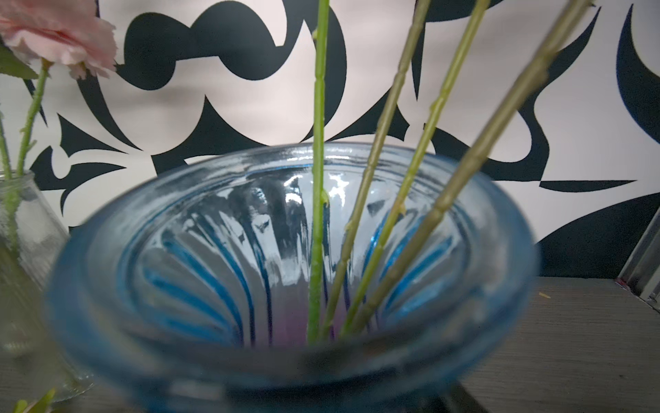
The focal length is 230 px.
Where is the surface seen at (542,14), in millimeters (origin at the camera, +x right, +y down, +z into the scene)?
(238, -190, 243)

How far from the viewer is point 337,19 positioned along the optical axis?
0.267 m

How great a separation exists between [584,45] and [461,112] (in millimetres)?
124

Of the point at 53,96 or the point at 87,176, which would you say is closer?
the point at 53,96

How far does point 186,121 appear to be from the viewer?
0.339m

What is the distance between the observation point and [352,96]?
0.297 m

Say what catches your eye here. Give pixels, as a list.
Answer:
- green stems [318, 143]
- blue ribbed glass vase [285, 250]

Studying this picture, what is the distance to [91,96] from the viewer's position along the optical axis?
34.2 centimetres

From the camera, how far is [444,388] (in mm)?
63

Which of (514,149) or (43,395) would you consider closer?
(43,395)

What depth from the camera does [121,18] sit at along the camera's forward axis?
293 millimetres

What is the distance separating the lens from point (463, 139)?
29.9 cm

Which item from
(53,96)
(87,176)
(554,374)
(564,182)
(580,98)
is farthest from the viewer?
(87,176)

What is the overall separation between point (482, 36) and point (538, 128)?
4.96 inches

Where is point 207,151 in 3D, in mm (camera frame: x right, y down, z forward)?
(-164, -81, 353)

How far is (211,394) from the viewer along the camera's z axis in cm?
6.5

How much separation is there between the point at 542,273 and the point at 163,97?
0.609 m

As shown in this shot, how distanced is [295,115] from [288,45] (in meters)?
0.075
